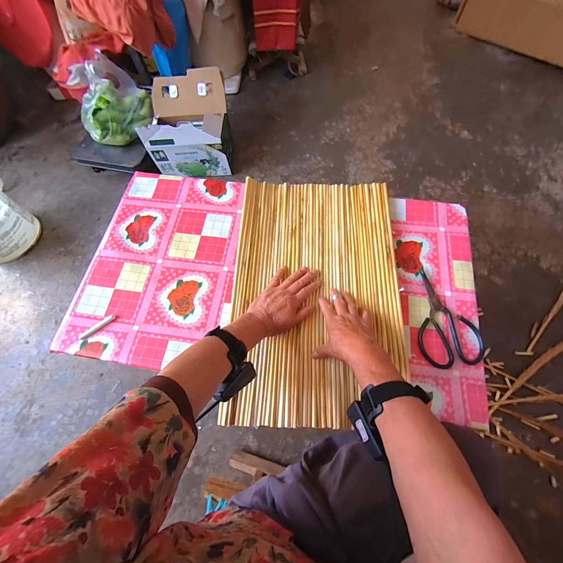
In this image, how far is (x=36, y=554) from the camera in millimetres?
134

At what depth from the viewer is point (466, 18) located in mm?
1319

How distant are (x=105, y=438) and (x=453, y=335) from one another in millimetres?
527

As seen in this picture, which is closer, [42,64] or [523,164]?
[523,164]

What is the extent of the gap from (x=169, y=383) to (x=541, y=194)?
1.347 m

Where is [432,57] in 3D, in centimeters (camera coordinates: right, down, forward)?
(74.2, -109.9, 128.0)

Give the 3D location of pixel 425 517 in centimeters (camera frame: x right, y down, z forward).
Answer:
(11.7, 19.3, 21.3)

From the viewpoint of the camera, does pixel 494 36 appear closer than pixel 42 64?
No

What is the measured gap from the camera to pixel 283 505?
34.2 centimetres

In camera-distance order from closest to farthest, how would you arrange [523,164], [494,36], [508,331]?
1. [508,331]
2. [523,164]
3. [494,36]

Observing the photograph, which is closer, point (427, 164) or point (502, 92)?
point (427, 164)

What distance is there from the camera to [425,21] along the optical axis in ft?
4.735

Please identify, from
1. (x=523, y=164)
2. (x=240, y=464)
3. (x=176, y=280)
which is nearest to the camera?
(x=176, y=280)

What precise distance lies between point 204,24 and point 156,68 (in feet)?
0.909

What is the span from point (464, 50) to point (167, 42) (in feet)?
4.529

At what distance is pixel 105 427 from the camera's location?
211mm

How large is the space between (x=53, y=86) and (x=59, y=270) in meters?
1.033

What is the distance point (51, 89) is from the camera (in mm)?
1265

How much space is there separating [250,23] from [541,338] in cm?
164.3

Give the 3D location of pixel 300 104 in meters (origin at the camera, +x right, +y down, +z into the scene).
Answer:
(0.088, -0.807, 1.189)

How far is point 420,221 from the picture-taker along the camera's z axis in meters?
0.574

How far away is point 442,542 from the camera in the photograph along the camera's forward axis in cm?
19.7

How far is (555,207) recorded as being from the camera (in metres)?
0.940
